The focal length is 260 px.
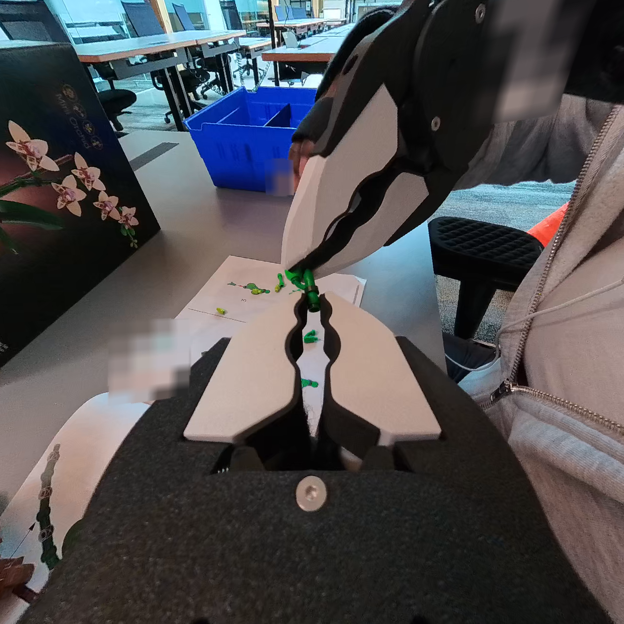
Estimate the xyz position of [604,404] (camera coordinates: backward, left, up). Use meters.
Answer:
(-0.129, -0.144, -0.046)

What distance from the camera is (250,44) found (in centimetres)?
320.9

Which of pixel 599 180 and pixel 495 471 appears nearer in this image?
pixel 495 471

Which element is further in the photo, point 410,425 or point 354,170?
point 354,170

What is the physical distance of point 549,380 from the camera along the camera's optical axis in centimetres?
16.2

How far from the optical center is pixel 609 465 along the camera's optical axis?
0.367ft

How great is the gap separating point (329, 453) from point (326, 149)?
0.592ft

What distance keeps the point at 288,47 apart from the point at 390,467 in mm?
2171

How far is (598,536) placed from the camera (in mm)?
120

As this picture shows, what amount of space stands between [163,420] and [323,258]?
0.10 meters

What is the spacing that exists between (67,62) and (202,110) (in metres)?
0.21

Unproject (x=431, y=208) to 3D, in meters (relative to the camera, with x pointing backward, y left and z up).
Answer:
(-0.161, -0.074, 0.064)

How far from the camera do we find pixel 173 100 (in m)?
2.57

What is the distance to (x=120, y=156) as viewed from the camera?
0.990 feet

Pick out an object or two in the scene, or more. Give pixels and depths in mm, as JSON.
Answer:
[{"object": "orchid set box", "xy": [67, 202], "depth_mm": 257}, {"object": "open instruction booklet", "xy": [236, 297], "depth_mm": 285}, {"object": "short green lego stem assembly", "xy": [309, 285], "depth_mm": 135}, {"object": "blue bin", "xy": [246, 141], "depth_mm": 387}, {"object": "grey hoodie", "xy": [557, 371], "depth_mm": 159}]

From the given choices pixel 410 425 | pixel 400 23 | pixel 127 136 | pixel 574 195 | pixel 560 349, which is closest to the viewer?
pixel 410 425

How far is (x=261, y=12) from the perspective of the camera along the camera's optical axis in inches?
180.92

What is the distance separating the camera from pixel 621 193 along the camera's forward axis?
0.473 ft
